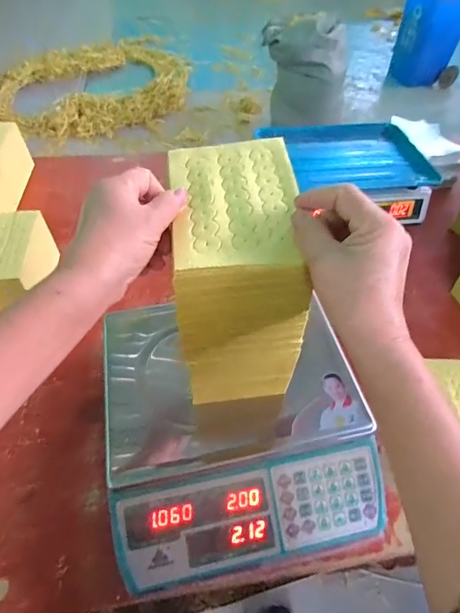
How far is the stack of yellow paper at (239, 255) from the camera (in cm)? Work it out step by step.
Opposite edges: (224, 144), (255, 398)
Actual size: about 27.2 cm
Size in the image = sqrt((255 - 224)^2 + (398 - 144)^2) = 256 px
Focal length: about 380 px
Depth = focal length * actual size / size in the image = 380 * 27.2 / 256 = 40.4 cm
